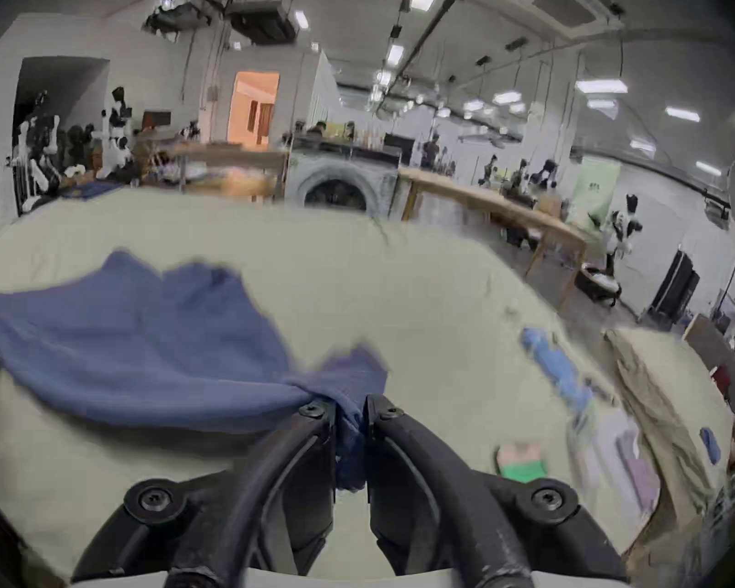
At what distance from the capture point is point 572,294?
2833mm

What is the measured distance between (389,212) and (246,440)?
1367 mm

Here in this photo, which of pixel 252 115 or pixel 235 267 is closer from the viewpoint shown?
pixel 235 267

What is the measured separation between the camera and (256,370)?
0.270m

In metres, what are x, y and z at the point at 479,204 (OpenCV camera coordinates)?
(0.649, -0.506, 1.355)

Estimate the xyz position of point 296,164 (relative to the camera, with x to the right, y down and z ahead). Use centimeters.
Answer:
(-36.8, -68.1, 122.3)

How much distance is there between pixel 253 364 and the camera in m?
0.275

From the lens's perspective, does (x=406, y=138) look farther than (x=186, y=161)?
Yes

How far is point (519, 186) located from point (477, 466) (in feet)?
18.165

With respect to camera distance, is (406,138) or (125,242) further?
(406,138)

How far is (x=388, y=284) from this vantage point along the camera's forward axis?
54.3 cm

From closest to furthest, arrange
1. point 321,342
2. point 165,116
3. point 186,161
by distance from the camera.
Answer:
point 321,342, point 186,161, point 165,116

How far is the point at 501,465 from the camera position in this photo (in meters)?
0.236

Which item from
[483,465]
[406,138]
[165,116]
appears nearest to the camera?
[483,465]

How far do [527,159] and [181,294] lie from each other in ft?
23.039

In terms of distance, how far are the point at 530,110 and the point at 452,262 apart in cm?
704.5

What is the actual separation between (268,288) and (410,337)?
25.7cm

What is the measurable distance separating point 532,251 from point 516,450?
4.282m

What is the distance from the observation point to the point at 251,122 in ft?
16.488

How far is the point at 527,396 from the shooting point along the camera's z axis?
349 mm

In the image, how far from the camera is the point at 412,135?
23.278ft

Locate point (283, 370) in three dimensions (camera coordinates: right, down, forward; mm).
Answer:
(-97, 90, 285)

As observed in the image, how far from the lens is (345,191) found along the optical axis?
1.352 metres
